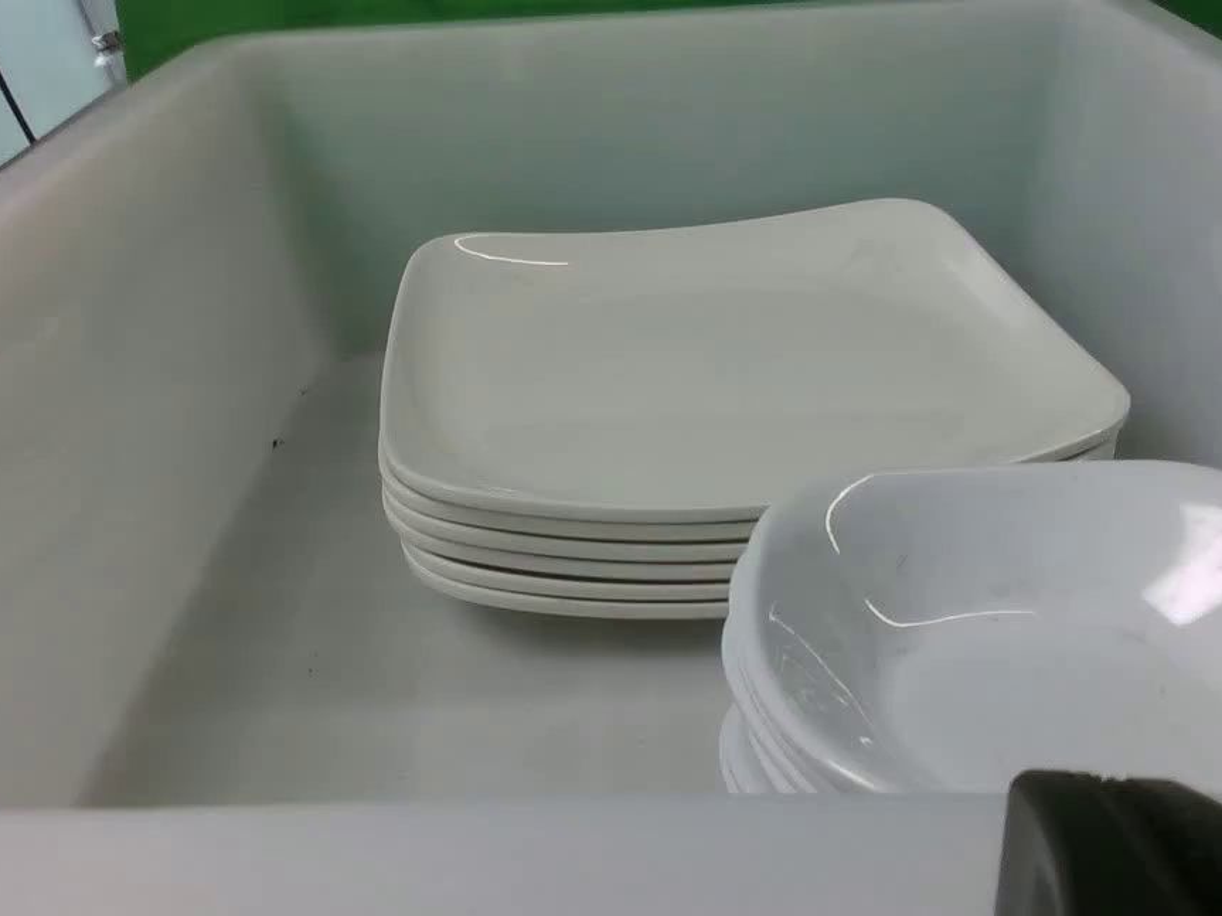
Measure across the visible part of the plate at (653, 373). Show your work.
Physical size: about 23.1 cm
Opposite edges: (383, 395), (1071, 339)
Size in pixels = sqrt((1071 - 383)^2 + (395 - 339)^2) = 690 px
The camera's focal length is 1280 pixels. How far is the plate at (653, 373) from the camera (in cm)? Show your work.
Distance = focal length * physical size / size in pixels = 1280 * 23.1 / 690 = 42.9 cm
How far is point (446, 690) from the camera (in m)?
0.39
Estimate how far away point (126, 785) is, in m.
0.36
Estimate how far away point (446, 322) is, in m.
0.48
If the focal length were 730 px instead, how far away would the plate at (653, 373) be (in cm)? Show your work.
Distance = focal length * physical size / size in pixels = 730 * 23.1 / 690 = 24.4 cm
